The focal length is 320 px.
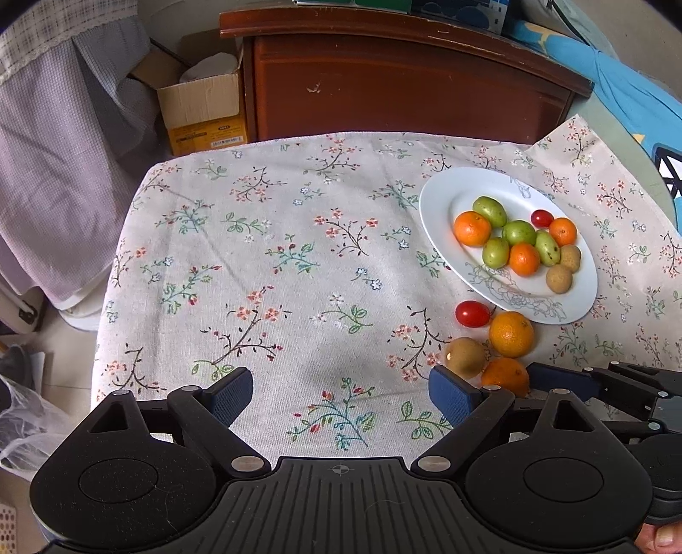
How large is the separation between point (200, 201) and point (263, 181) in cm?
6.7

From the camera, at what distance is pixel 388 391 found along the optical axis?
0.625 feet

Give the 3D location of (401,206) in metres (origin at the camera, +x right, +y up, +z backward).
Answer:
(0.057, 0.084, -0.290)

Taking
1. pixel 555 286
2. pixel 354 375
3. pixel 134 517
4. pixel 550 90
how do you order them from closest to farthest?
pixel 134 517 < pixel 354 375 < pixel 555 286 < pixel 550 90

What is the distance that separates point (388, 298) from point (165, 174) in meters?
0.268

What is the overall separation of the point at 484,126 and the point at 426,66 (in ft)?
0.432

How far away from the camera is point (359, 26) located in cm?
22.4

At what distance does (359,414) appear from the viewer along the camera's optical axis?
18.1cm

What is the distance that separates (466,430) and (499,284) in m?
0.195

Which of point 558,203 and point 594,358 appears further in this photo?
point 558,203

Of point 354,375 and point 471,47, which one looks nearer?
point 354,375

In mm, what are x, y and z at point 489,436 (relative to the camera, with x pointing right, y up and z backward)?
(39, -37, -71)

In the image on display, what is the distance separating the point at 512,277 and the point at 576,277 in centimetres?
8.3

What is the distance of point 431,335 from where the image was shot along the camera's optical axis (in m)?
0.214

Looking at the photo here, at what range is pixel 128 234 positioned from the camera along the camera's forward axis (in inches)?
9.65

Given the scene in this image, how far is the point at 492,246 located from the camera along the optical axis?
0.241 metres

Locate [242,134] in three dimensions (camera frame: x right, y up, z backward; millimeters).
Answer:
(-158, 257, -448)

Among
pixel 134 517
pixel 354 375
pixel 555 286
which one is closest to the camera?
pixel 134 517

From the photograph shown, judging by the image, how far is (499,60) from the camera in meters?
0.259

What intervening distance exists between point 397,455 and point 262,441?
7.9 cm

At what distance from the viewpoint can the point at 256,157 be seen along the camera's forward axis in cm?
31.8

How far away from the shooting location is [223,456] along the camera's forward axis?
0.206 ft
